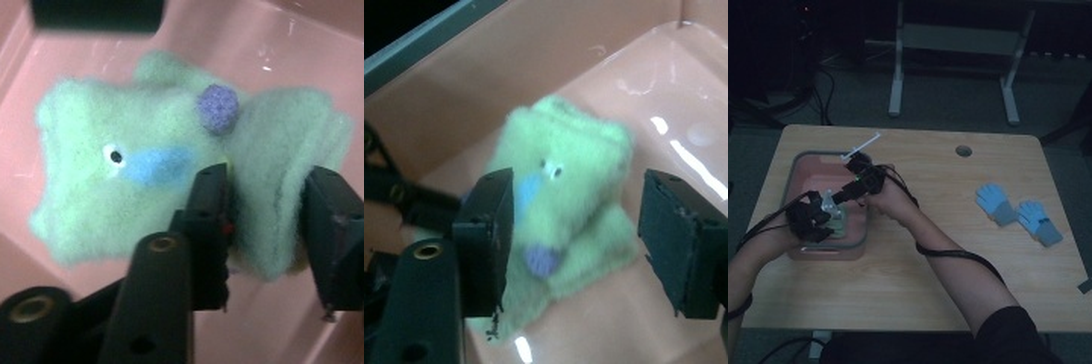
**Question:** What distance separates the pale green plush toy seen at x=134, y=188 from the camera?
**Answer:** 118 mm

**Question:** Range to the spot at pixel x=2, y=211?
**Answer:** 205 mm

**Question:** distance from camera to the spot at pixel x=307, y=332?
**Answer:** 132 mm

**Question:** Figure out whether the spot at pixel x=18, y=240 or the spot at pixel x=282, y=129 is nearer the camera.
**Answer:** the spot at pixel x=282, y=129

